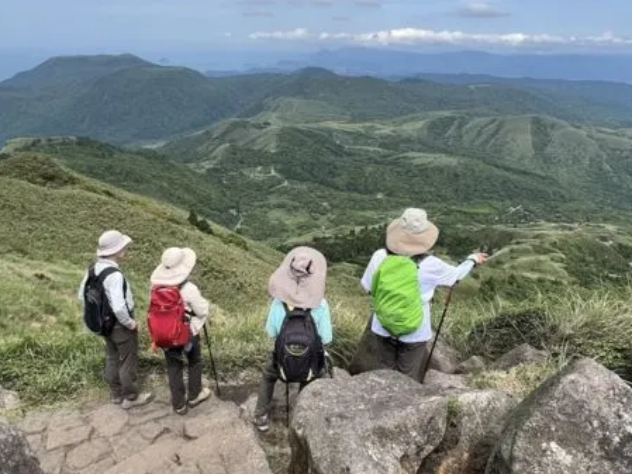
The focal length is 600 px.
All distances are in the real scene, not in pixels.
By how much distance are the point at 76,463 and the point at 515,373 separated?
5.78m

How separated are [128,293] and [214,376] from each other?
1.90m

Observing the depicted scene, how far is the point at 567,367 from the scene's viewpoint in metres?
5.31

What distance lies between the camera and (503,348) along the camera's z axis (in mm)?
10574

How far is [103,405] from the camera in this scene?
27.9 feet

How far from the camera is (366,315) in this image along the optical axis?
12.4 metres

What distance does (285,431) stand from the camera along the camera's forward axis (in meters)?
7.99

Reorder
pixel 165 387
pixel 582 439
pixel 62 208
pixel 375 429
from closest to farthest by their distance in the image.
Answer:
pixel 582 439 < pixel 375 429 < pixel 165 387 < pixel 62 208

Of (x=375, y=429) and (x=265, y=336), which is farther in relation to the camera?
(x=265, y=336)

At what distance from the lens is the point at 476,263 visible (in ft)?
27.2

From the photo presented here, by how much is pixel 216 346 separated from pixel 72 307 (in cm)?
1169

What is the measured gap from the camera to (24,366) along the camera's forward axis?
917 cm

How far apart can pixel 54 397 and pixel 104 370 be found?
0.79m

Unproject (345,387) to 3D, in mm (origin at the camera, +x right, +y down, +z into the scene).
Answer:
(327, 1668, 6688)

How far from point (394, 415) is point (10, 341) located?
739 centimetres

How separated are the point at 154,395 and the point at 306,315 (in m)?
2.93

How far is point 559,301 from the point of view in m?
10.8

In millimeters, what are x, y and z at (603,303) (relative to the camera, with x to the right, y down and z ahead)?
(4547, 1049, 9575)

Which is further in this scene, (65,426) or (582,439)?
(65,426)

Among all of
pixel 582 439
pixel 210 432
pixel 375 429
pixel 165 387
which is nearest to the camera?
pixel 582 439

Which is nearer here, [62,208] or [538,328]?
[538,328]

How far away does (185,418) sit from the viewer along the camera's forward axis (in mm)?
8177

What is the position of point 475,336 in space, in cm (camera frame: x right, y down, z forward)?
(290, 182, 1101)
